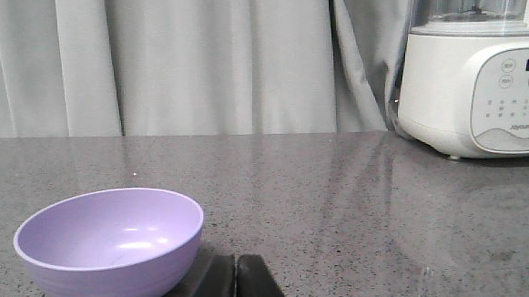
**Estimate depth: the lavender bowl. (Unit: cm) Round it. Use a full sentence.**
The range from the camera to the lavender bowl is 38cm.

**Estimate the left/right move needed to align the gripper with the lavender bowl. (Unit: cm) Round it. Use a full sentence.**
Measured left/right from the fingertips, the lavender bowl sits 11cm to the left.

